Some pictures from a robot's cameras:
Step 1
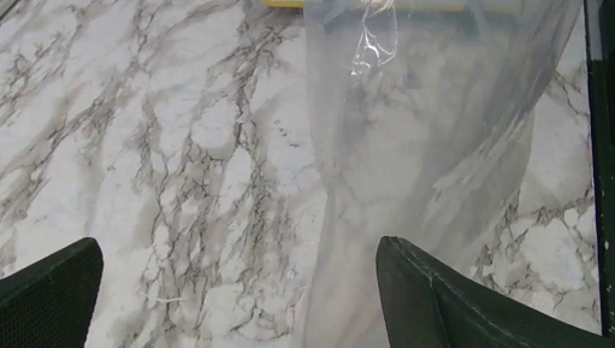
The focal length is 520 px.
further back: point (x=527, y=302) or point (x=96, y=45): point (x=96, y=45)
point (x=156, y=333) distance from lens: 38.0 cm
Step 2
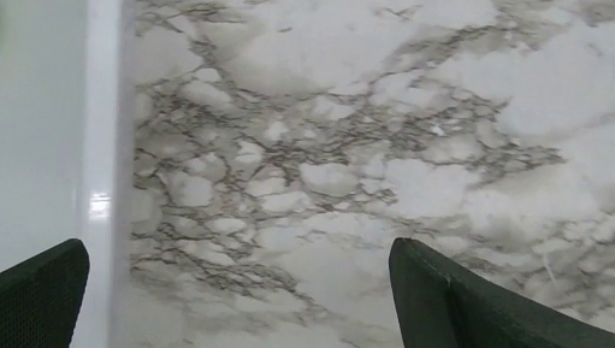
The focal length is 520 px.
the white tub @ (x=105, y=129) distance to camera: 20.5 cm
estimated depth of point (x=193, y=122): 35.4 cm
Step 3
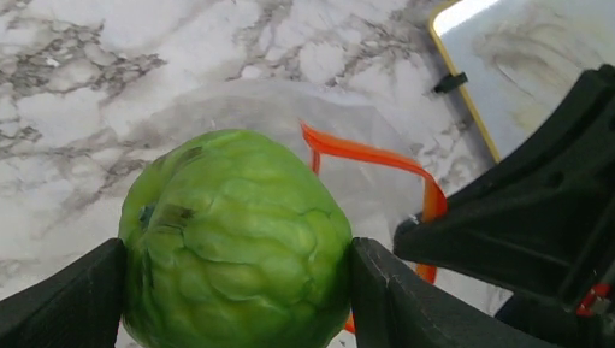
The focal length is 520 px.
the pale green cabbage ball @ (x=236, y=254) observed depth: 11.8 cm
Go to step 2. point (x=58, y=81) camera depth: 34.7 cm
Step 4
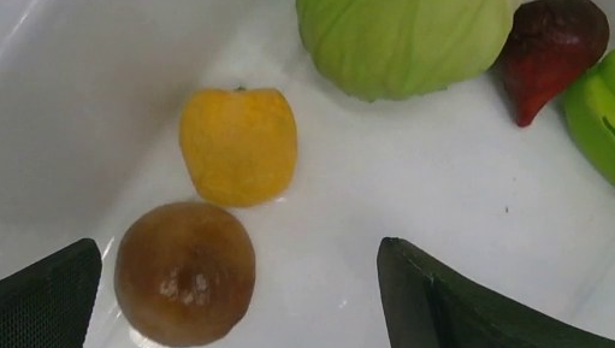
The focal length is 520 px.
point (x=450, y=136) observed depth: 28.8 cm
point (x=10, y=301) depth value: 9.1 cm
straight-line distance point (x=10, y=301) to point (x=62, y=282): 2.5 cm
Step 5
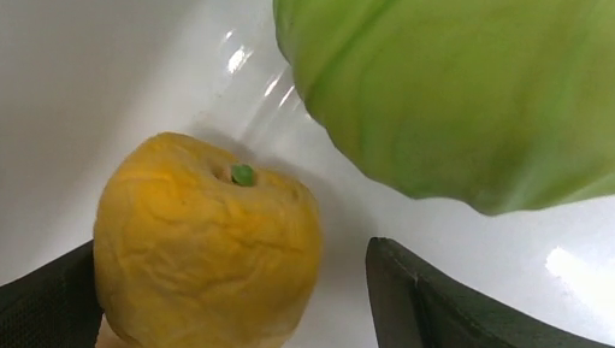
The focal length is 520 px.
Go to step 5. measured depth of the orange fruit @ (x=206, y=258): 11.0 cm
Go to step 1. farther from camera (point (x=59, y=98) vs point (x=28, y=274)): point (x=59, y=98)
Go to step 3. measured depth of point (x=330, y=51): 54.6 cm
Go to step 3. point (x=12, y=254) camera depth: 31.6 cm
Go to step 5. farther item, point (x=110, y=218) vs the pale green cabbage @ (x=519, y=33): point (x=110, y=218)
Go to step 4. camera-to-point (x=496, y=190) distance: 28.6 cm
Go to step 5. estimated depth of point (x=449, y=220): 15.3 cm
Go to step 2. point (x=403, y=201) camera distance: 36.1 cm
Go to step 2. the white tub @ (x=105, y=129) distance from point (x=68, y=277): 9.0 cm
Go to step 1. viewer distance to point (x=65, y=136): 51.9 cm
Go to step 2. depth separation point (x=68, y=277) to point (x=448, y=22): 25.1 cm
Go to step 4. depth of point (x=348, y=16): 21.8 cm
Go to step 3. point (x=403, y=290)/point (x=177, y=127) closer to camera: point (x=403, y=290)
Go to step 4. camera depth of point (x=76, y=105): 19.0 cm
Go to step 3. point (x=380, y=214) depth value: 26.0 cm
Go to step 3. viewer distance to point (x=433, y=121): 62.3 cm
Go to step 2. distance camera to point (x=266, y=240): 35.0 cm
